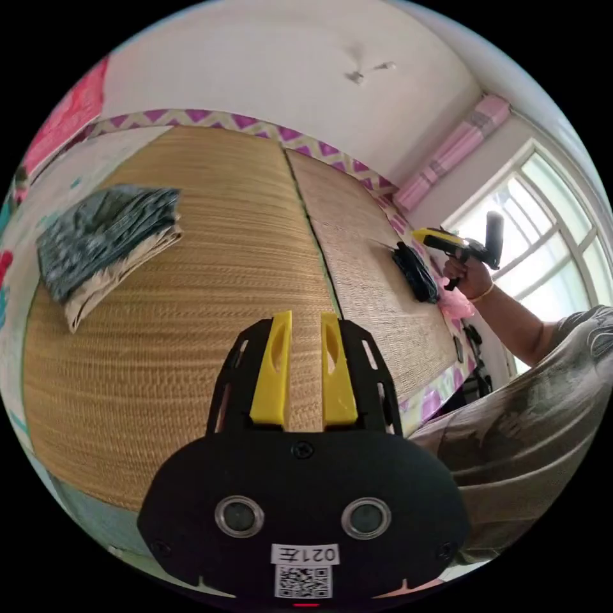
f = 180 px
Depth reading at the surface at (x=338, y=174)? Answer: 54.4 inches
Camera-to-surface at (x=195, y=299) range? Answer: 14.3 inches
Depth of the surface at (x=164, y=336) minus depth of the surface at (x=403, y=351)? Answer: -12.9 inches
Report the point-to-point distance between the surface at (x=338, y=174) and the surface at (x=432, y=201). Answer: 43.0 inches
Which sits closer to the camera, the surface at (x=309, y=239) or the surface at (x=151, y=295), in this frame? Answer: the surface at (x=151, y=295)
